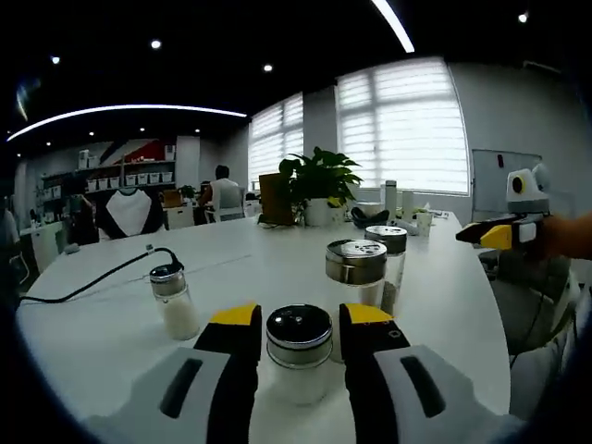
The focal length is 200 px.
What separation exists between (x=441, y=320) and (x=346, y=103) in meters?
2.87

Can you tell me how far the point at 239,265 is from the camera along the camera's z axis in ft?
1.39

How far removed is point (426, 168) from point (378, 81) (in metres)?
1.33

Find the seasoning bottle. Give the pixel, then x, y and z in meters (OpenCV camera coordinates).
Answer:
(299, 351), at (-0.002, 0.074, 0.091)

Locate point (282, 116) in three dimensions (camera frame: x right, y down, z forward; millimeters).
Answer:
(-378, -1962, 3320)

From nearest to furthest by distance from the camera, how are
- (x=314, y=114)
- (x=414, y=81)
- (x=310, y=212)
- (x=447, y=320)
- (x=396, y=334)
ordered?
(x=396, y=334) < (x=447, y=320) < (x=310, y=212) < (x=414, y=81) < (x=314, y=114)

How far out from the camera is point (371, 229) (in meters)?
0.22

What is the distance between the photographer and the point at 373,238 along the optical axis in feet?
0.69

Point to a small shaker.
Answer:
(174, 298)

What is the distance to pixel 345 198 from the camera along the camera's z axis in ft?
3.08

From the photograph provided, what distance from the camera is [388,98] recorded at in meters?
1.96

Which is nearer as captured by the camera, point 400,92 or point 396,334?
point 396,334

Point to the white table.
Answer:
(111,333)

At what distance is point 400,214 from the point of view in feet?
3.33

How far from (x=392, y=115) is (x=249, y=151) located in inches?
125.79

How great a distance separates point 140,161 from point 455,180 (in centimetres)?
574.1

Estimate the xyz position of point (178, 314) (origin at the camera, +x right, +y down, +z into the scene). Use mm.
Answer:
(-140, 108, 168)

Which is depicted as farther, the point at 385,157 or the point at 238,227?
the point at 385,157

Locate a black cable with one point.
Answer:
(92,280)

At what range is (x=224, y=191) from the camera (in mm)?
2430

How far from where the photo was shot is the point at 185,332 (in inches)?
6.78
